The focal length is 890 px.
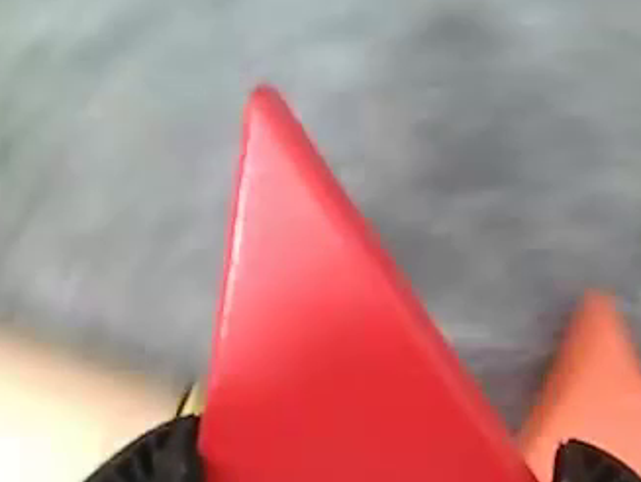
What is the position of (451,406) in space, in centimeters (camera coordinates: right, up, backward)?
(1.7, -2.1, -11.4)

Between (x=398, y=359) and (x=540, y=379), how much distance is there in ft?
0.213

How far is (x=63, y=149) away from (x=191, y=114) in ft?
0.078

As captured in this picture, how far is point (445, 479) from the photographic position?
117 millimetres

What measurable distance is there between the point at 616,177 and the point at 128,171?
0.085m

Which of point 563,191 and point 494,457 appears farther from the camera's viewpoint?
point 563,191

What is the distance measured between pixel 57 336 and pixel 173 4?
66 mm

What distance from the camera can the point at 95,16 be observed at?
0.151 meters

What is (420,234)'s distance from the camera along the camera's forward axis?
0.525 feet

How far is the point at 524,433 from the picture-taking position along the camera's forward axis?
6.68 inches

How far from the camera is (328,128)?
155mm

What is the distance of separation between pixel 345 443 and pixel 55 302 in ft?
0.247

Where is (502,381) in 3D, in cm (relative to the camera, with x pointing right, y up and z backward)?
(3.5, -2.7, -16.9)

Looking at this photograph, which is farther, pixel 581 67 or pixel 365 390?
pixel 581 67

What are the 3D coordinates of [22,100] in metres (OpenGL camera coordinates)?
(-0.051, 0.024, -0.156)

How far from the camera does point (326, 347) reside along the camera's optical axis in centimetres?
11.3

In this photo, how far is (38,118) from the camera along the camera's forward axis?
157mm

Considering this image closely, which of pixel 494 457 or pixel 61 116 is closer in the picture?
pixel 494 457

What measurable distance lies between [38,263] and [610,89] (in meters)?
0.106

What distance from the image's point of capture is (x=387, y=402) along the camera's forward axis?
4.51 inches

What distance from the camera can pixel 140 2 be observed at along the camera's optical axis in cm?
15.0
